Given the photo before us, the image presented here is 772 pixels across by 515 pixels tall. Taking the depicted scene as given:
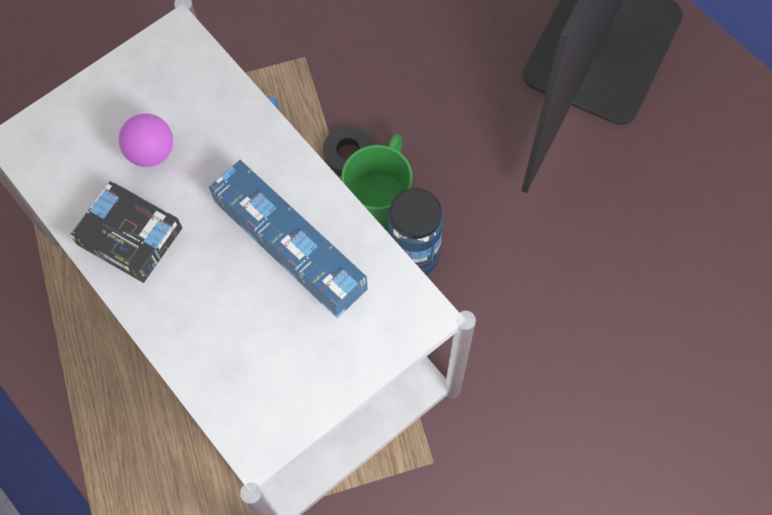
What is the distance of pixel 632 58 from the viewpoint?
153.2 centimetres

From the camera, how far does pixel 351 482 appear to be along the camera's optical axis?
52.37 inches

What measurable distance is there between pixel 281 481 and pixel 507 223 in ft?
1.475

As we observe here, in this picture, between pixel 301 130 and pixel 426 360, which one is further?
pixel 301 130

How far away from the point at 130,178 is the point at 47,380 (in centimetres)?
35.9

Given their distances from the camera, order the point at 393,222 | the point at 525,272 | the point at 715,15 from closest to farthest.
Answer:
the point at 393,222
the point at 525,272
the point at 715,15

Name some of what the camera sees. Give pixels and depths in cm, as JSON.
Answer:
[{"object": "mug", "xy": [378, 177], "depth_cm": 147.5}, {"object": "box", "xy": [289, 238], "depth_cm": 109.4}]

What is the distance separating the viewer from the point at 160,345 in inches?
43.18

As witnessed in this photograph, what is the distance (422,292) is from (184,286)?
245 millimetres

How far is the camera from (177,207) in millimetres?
1152

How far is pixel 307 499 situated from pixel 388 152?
0.450 metres

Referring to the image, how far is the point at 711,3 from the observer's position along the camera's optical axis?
2328 mm

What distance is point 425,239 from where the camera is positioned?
51.46 inches

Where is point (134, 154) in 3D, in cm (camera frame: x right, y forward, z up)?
(-26.1, 112.8, 10.6)

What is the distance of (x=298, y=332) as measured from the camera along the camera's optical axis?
3.609ft

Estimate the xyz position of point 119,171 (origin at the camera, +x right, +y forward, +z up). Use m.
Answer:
(-0.286, 1.168, 0.092)

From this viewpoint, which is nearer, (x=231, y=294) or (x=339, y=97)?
(x=231, y=294)

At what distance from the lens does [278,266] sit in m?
1.126
